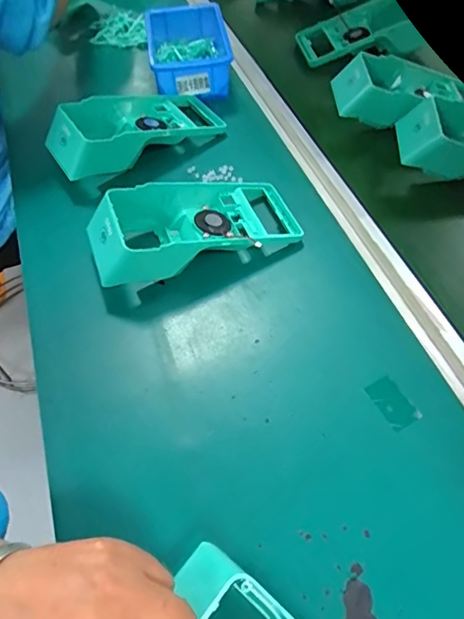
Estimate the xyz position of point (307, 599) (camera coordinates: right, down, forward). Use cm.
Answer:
(4.6, 17.5, 27.3)

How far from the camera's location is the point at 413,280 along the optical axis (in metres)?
0.41

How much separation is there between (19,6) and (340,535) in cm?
53.2

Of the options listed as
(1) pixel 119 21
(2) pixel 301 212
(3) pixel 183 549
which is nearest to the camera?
(3) pixel 183 549

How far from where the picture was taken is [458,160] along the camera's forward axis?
0.46 meters

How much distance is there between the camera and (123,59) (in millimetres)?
654

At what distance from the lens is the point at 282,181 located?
1.573 ft

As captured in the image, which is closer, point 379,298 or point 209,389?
point 209,389

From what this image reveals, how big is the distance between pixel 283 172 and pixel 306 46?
0.832 ft

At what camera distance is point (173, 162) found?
50.3cm

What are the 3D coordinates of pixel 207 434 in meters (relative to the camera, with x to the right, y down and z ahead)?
(-0.018, 0.092, 0.332)

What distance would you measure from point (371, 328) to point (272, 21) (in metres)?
0.64

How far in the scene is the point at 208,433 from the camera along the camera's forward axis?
0.33 meters

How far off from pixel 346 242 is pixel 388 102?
19.8cm

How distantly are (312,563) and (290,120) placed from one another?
18.20 inches

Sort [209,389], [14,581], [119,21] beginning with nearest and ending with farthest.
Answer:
[14,581] → [209,389] → [119,21]

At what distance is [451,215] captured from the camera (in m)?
0.46

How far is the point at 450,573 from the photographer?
278mm

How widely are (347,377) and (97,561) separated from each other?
0.22 meters

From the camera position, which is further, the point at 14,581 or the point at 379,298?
the point at 379,298

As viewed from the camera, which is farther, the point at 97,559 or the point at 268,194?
the point at 268,194

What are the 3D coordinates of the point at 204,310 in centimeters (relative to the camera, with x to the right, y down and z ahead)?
(-2.4, 0.1, 39.1)

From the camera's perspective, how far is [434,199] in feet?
1.56
